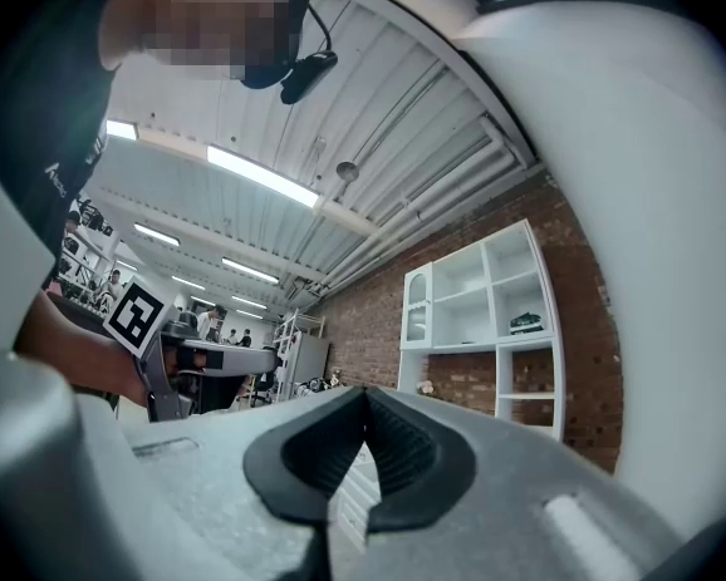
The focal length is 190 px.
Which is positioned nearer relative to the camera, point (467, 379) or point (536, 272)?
point (536, 272)

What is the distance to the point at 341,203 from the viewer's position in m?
2.44

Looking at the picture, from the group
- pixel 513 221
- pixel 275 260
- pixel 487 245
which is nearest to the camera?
pixel 487 245

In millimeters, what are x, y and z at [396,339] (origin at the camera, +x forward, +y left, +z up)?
(2077, -374, -553)

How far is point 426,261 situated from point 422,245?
282 millimetres

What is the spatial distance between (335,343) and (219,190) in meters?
3.30

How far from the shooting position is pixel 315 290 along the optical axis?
170.65 inches

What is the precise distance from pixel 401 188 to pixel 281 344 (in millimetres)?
3992

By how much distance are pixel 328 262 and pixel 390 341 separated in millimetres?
2389

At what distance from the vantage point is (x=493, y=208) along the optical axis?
4.789 feet

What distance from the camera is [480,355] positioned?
1191 millimetres

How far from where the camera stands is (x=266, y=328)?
20.622 feet

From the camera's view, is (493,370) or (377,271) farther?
(377,271)

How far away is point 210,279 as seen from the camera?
5.67 meters

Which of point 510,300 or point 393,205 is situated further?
point 393,205

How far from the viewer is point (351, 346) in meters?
2.89

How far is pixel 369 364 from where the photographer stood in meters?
2.33

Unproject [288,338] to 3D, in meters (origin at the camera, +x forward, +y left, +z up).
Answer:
(3.742, 1.554, -0.995)

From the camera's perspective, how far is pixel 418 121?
1330mm

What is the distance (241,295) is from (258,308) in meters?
0.72

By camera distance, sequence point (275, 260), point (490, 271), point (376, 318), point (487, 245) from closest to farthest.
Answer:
point (490, 271) < point (487, 245) < point (376, 318) < point (275, 260)

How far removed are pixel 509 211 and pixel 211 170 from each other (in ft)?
12.06

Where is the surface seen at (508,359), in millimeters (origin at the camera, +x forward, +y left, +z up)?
(883, -820, -397)
